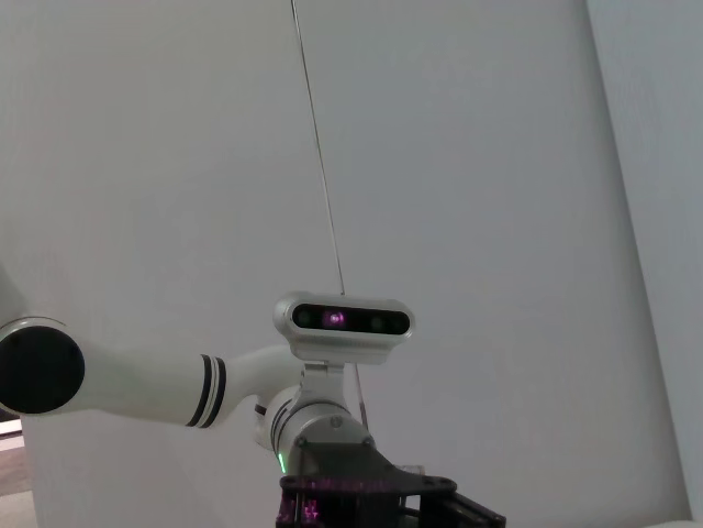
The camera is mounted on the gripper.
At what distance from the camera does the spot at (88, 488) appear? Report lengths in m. Maybe 0.761 m.
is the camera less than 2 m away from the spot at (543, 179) Yep
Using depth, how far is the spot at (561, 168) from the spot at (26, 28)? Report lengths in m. They're about 0.651 m apart.
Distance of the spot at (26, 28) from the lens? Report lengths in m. Maybe 0.767 m.
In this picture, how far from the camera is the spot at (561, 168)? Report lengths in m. That's 0.826 m.
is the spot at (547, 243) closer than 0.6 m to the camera Nope
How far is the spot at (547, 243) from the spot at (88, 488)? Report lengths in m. Looks like 0.614 m.
